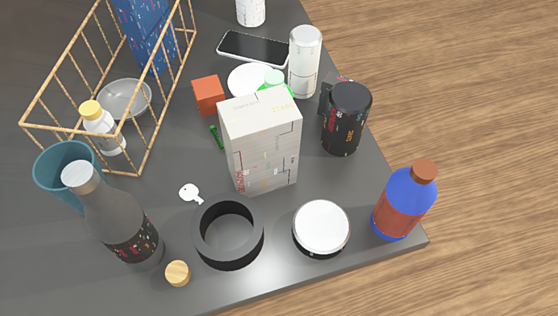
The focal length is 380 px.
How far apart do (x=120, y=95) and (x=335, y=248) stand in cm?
48.3

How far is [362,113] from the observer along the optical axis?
562mm

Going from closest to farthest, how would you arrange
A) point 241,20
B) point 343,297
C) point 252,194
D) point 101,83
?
point 252,194 → point 101,83 → point 241,20 → point 343,297

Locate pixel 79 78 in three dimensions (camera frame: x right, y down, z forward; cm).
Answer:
(-38.8, -15.4, 74.9)

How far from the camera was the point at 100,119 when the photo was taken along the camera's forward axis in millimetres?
590

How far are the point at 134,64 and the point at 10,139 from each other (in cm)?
25.7

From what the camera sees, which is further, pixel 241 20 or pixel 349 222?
pixel 241 20

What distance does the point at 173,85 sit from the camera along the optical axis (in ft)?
2.410

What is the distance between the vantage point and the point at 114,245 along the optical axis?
0.457 metres

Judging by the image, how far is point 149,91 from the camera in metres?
0.699

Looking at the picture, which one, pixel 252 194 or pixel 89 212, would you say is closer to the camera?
pixel 89 212

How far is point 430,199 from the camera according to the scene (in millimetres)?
483

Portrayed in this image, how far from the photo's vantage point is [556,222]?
1341mm

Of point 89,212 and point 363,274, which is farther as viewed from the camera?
point 363,274

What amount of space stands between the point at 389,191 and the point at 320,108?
0.791ft

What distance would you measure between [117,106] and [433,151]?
1195 mm

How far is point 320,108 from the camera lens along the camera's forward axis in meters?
0.692

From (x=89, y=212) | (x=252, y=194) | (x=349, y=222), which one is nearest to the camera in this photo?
(x=89, y=212)

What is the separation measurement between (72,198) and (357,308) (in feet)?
3.059

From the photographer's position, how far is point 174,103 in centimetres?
71.9

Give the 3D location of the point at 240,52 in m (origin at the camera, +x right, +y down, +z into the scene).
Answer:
(-0.078, -0.215, 0.781)

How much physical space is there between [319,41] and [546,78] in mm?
1571

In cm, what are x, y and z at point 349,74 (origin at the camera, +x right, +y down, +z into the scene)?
(31.4, -37.3, 170.9)
